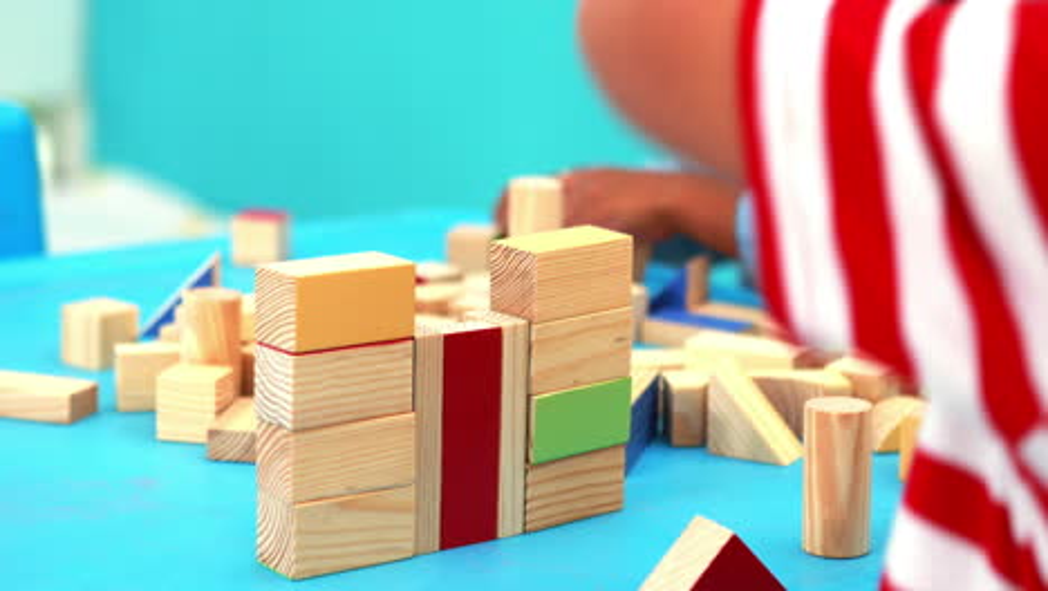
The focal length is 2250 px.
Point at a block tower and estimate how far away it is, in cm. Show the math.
Location: (334, 413)
Edges: (332, 571), (337, 256)
Apparent size = sqrt((337 - 332)^2 + (571 - 256)^2) = 315 px
Actual size ≈ 12.0 cm
Distance from the camera = focal length * actual size / apparent size = 2250 * 12.0 / 315 = 85.7 cm
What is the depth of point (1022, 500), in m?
0.641
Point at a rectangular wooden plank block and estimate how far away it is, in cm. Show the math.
Location: (471, 433)
Edges: (469, 542), (473, 323)
Apparent size = sqrt((473 - 469)^2 + (542 - 323)^2) = 219 px
Actual size ≈ 8.7 cm
Distance from the camera = focal length * actual size / apparent size = 2250 * 8.7 / 219 = 89.4 cm
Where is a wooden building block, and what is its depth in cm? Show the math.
Location: (428, 433)
Edges: (428, 323), (428, 551)
Apparent size = 551 - 323 = 228 px
Actual size ≈ 8.9 cm
Distance from the camera = focal length * actual size / apparent size = 2250 * 8.9 / 228 = 87.8 cm
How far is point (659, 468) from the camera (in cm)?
100.3
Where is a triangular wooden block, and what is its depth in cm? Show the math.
Location: (746, 421)
Edges: (713, 377), (784, 464)
Apparent size = sqrt((784 - 713)^2 + (464 - 377)^2) = 112 px
Actual size ≈ 5.1 cm
Distance from the camera = focal length * actual size / apparent size = 2250 * 5.1 / 112 = 102.5 cm
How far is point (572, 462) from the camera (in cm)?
92.8
